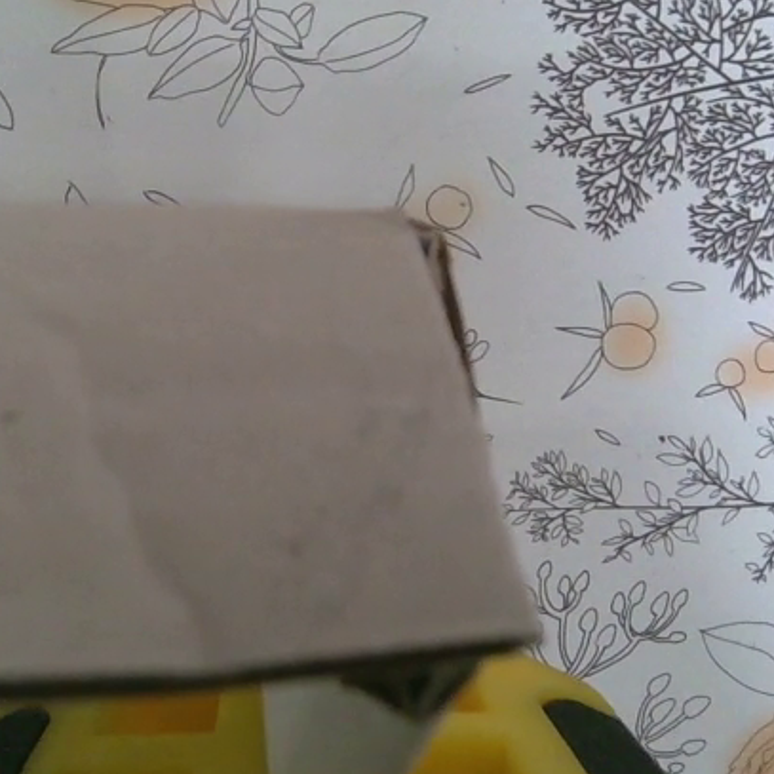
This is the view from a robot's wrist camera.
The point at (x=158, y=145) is 0.0 centimetres above the tabletop.
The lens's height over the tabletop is 13.0 centimetres.
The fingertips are 4.0 centimetres off the tabletop.
